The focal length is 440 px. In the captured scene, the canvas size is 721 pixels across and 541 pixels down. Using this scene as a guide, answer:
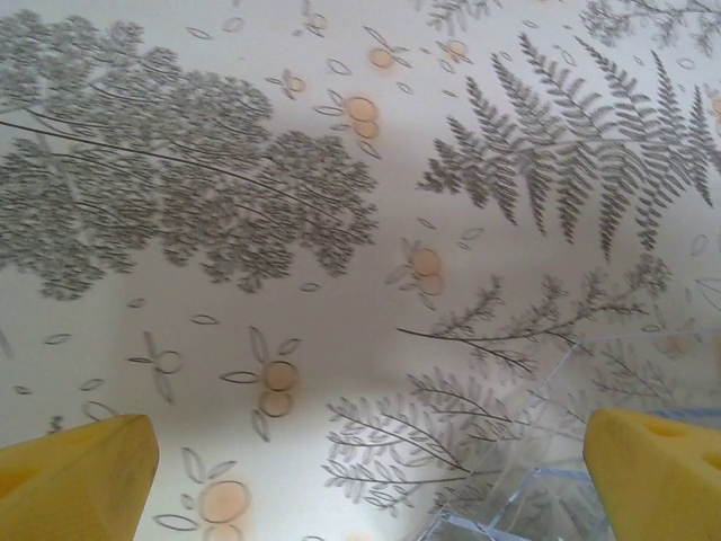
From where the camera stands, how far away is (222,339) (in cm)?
13.0

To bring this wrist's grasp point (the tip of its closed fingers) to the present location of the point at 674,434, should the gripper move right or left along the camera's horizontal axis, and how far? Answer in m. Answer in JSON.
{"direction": "right", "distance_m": 0.055}

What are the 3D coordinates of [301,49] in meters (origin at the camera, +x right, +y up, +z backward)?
(-0.023, 0.080, -0.157)

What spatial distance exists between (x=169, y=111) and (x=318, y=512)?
5.19 inches

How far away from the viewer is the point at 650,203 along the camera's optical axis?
7.32 inches

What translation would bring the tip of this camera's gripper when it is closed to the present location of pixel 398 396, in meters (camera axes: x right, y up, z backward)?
(0.009, -0.006, -0.047)

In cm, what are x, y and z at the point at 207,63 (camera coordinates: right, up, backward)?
(-5.3, 7.0, -14.7)

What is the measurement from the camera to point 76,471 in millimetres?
75

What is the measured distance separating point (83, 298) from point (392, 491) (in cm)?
10.7

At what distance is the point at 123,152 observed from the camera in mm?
134

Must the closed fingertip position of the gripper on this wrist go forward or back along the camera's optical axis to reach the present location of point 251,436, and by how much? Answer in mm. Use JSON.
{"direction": "forward", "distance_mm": 33}

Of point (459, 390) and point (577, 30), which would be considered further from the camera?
point (577, 30)

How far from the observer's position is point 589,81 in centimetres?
19.1

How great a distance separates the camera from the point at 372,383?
0.457ft

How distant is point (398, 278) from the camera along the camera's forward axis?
5.85 inches

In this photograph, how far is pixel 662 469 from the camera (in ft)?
0.253

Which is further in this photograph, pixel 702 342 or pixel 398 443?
pixel 702 342

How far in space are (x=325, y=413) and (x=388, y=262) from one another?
0.053 metres

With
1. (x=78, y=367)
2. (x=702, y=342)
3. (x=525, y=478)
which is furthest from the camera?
(x=702, y=342)

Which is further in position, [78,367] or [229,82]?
[229,82]

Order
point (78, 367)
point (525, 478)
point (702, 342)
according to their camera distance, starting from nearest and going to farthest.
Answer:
point (78, 367)
point (525, 478)
point (702, 342)

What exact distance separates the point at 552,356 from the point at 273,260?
0.343ft

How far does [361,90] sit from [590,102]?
0.104m

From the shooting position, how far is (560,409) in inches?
6.09

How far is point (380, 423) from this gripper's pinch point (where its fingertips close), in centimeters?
4.6

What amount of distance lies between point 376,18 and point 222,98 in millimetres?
70

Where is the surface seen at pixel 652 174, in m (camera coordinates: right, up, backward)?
(0.126, 0.042, -0.190)
